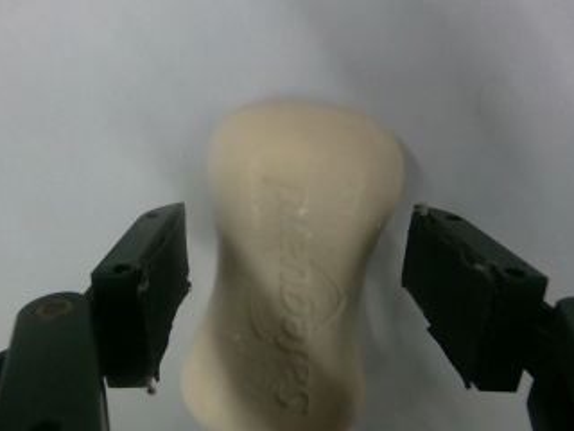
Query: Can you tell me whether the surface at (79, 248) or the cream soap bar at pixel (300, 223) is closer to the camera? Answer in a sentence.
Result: Of the surface at (79, 248) and the cream soap bar at pixel (300, 223), the one in front from the camera's view is the cream soap bar at pixel (300, 223).
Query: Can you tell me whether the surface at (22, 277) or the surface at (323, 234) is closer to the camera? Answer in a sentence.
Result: Of the surface at (22, 277) and the surface at (323, 234), the one in front from the camera's view is the surface at (323, 234).
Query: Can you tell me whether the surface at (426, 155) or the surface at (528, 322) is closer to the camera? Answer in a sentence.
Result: Of the surface at (426, 155) and the surface at (528, 322), the one in front from the camera's view is the surface at (528, 322).
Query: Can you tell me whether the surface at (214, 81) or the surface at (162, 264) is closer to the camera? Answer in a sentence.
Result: Of the surface at (214, 81) and the surface at (162, 264), the one in front from the camera's view is the surface at (162, 264).
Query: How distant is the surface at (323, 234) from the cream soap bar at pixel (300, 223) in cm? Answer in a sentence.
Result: The estimated distance from the surface at (323, 234) to the cream soap bar at pixel (300, 223) is 0.6 centimeters.
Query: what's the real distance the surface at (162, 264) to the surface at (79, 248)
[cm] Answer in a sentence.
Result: Measured point to point, the surface at (162, 264) and the surface at (79, 248) are 6.6 centimeters apart.
